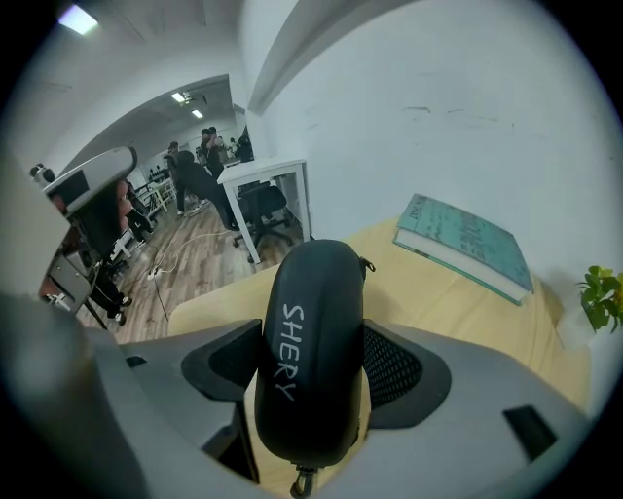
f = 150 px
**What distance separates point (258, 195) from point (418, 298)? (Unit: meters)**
1.172

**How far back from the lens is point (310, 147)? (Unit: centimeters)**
83.2

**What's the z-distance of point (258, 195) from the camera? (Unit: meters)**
1.071

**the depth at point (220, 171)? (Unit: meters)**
2.506

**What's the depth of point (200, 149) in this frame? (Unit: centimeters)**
213.0

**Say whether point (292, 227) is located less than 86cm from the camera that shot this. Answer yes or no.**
no

